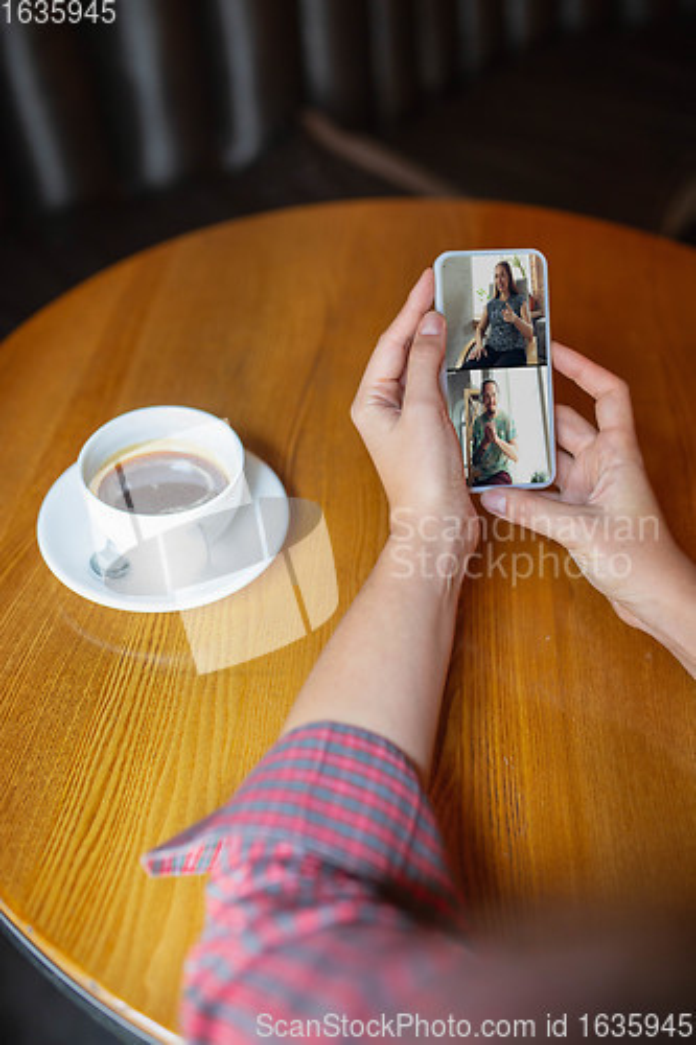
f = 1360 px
Tell me if the white saucer is nearer to the camera than 70 inches. Write 1 for yes and 0 for no.
1
Say which is nearer to the lens: the white coffee cup or the shirt cuff.
The shirt cuff
Depth of pixel (500, 299) from the viewer? Use inches.
31.7 inches
